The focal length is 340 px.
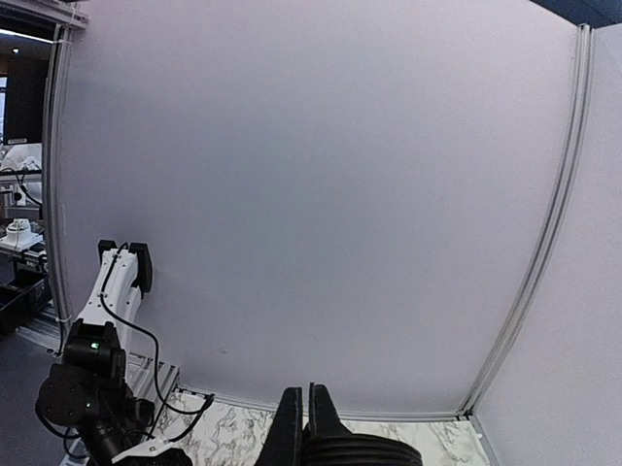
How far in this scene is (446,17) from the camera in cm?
47.7

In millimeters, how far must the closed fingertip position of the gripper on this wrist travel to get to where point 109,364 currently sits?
376

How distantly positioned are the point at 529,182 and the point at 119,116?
803 millimetres

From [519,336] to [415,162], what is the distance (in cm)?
46.7

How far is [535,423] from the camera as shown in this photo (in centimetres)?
48.3

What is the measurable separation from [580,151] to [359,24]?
0.51 meters

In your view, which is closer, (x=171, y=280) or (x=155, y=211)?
(x=155, y=211)

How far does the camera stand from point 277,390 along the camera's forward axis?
705mm

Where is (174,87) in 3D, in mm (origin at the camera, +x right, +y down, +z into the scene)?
(-225, -250, 521)

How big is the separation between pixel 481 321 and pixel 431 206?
11.94 inches

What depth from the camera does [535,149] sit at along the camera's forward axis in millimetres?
542

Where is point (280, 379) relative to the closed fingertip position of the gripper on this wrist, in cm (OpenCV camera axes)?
(-5.1, 27.8, 60.1)

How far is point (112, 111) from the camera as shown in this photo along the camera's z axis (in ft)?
1.74

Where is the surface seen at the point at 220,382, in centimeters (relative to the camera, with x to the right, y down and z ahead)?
(-19.0, 34.8, 70.2)

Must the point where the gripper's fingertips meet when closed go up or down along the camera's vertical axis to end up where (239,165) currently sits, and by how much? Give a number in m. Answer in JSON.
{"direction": "up", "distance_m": 0.164}

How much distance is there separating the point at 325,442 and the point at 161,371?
0.74 meters

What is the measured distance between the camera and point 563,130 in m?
0.53

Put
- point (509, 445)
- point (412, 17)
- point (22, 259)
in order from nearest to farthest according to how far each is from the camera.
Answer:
point (412, 17), point (509, 445), point (22, 259)

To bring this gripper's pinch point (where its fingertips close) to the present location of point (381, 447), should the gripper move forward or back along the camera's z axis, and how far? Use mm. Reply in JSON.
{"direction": "back", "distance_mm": 28}

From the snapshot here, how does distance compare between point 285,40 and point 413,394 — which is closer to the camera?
point 285,40

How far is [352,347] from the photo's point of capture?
66.8cm

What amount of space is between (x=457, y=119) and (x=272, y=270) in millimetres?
436

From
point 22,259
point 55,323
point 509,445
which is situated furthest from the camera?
point 22,259

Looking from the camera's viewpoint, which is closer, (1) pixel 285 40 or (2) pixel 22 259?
(1) pixel 285 40

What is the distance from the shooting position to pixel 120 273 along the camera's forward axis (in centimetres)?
48.4

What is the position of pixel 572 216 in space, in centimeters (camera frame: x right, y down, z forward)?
(54.6, -2.8, 52.6)

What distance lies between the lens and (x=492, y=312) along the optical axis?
64.7cm
